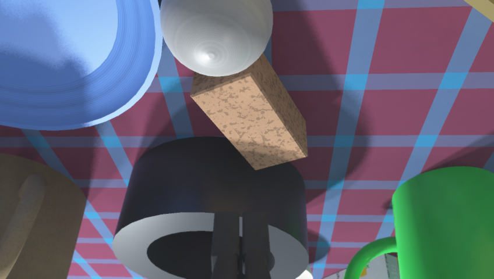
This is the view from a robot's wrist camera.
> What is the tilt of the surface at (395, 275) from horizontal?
Around 90°.
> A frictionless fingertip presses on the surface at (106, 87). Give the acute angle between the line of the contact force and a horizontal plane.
Around 60°.
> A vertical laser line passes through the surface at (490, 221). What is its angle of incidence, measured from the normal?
Around 86°.
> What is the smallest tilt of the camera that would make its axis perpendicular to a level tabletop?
Around 51°.
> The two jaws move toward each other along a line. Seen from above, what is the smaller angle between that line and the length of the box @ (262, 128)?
Around 61°.
